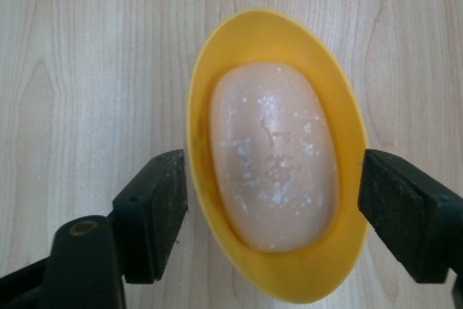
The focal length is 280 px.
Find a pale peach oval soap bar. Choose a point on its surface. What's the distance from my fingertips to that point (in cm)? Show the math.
Where the fingertips would meet: pixel (273, 170), depth: about 11.2 cm
Pale peach oval soap bar: pixel (275, 166), depth: about 12.1 cm
Forward = object depth - fingertip depth = 12.1 - 11.2 = 0.9 cm
Right of the fingertips: about 0.2 cm
Down from the fingertips: about -0.1 cm
Distance = sqrt(forward^2 + right^2 + down^2) = sqrt(0.9^2 + 0.2^2 + (-0.1)^2) = 0.9 cm
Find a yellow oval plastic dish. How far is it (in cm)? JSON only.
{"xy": [299, 274], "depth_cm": 12.3}
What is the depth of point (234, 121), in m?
0.124
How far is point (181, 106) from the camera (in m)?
0.178
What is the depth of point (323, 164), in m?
0.125
